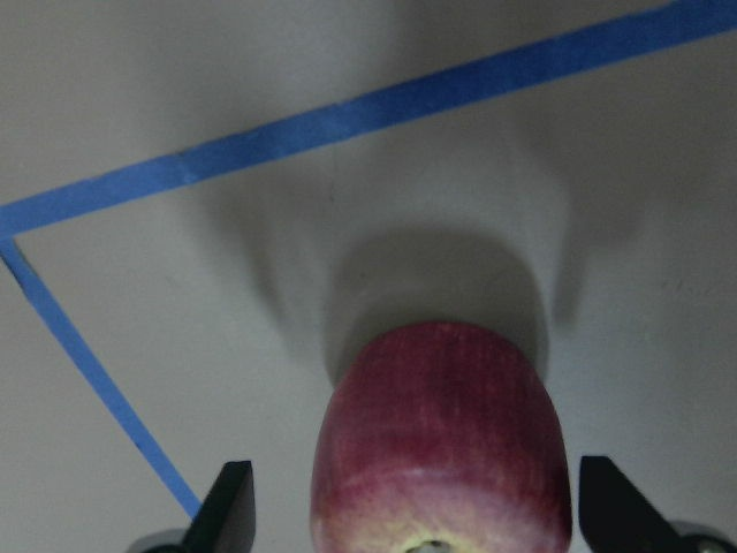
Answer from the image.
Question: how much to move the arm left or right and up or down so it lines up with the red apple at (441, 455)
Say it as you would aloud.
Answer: Right: zero centimetres and up: two centimetres.

